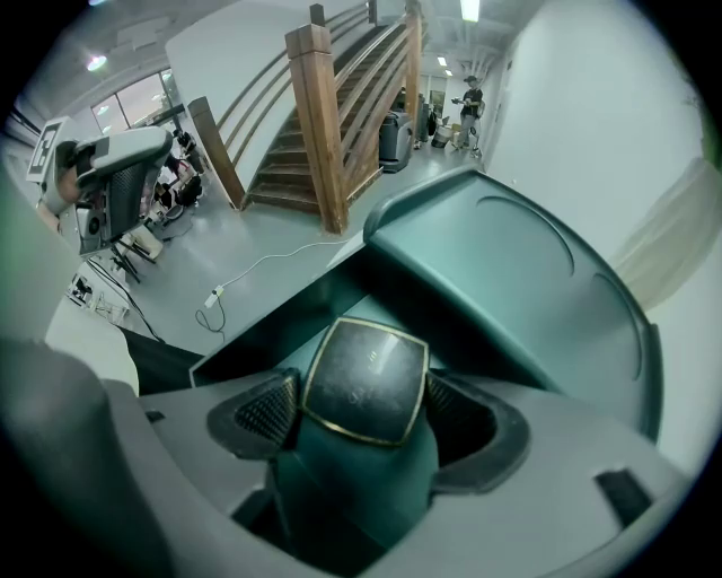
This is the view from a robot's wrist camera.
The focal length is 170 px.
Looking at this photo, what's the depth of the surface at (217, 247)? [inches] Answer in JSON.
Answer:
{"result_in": 53.9}
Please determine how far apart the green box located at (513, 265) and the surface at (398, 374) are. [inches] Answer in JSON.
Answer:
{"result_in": 3.3}
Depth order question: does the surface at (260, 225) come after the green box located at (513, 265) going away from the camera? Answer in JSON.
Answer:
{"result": true}
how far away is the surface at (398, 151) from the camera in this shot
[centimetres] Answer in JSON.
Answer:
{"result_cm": 170.4}
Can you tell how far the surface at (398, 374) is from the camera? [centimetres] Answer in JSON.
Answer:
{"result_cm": 8.2}
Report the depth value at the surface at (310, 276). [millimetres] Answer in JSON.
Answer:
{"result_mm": 1149}
